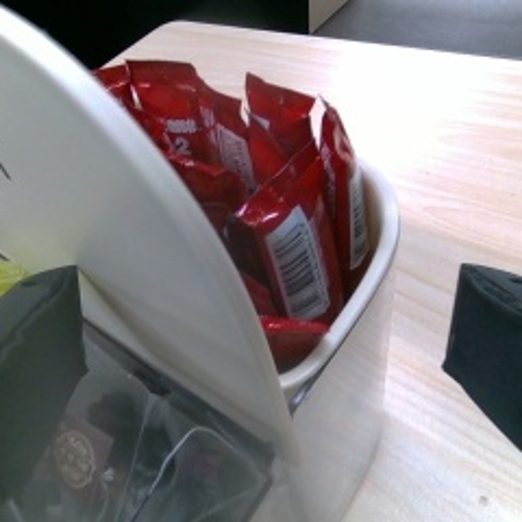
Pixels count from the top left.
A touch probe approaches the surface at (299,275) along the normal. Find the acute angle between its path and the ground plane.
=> 7 deg
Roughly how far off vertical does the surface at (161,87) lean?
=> 30 deg
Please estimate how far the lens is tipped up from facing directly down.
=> 42 deg
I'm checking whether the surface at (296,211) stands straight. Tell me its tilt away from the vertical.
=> 26 deg
